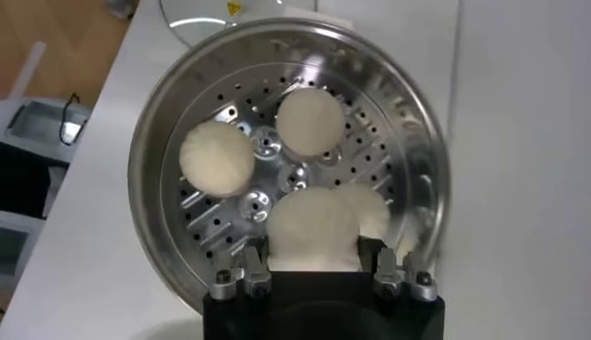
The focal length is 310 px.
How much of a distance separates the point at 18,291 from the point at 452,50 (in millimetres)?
824

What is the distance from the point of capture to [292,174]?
0.345m

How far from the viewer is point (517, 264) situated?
1.691 feet

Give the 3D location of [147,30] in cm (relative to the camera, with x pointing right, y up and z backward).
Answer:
(-26.2, 24.6, -52.4)

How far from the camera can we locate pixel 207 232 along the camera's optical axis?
0.317 metres

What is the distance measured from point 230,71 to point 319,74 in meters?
0.105

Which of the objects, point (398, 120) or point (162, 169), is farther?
point (398, 120)

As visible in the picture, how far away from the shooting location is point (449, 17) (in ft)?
2.085

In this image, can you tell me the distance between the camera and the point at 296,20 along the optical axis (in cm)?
30.5

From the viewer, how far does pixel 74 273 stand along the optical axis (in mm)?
418

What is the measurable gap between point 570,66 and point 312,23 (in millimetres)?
654

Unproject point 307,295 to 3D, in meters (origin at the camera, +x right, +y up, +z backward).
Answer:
(0.004, -0.057, -0.144)

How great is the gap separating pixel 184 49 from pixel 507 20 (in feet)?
2.161

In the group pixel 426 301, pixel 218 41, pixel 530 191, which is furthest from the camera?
pixel 530 191

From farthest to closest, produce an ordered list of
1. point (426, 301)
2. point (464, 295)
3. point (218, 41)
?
point (464, 295) > point (218, 41) > point (426, 301)

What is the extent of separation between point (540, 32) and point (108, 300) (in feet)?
3.079

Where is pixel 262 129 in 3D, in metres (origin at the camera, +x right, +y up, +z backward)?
(-0.041, 0.049, -0.346)

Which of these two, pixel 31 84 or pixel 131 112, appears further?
pixel 31 84

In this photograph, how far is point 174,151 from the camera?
0.320 m

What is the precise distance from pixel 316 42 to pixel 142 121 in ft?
0.622

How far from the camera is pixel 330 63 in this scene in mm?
353

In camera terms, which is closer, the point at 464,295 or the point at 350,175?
the point at 350,175

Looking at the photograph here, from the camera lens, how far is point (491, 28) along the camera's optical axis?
631 mm
